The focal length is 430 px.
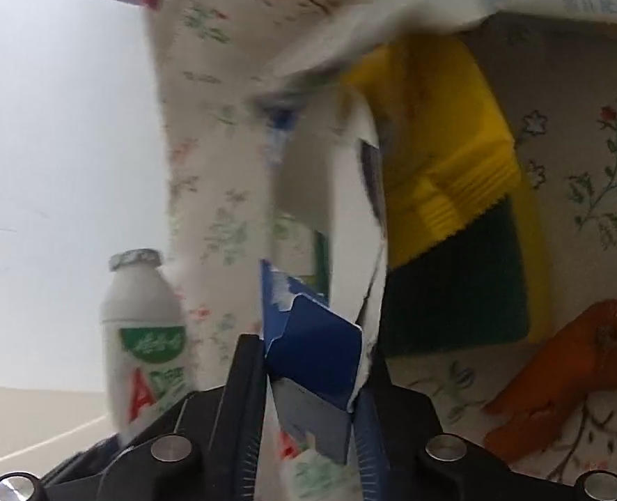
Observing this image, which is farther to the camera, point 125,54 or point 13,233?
point 125,54

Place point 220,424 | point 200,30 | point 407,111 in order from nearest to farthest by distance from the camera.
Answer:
point 220,424 < point 407,111 < point 200,30

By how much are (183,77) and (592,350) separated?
0.668ft

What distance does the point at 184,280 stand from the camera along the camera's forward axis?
0.975ft

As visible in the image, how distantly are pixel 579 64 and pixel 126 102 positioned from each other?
0.85 metres

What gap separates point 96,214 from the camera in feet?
2.31

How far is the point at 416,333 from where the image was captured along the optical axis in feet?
0.45

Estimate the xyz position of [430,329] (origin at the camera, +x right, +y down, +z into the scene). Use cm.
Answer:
(3.5, 2.4, 13.3)

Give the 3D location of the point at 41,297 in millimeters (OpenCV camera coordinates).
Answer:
(-386, 76, 600)

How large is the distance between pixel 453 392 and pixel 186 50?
0.560ft

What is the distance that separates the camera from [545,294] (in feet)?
0.38

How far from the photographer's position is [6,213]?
603 millimetres

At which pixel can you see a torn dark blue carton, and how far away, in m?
[314, 341], 0.099 m

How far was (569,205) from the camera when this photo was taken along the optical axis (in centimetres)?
11.5

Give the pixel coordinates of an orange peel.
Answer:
(579, 368)

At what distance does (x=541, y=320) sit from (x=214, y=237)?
0.642 ft

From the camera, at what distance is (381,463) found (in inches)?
2.83

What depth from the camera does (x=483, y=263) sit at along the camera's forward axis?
11.9 cm

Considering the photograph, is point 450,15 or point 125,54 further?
point 125,54

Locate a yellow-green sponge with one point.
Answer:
(453,222)
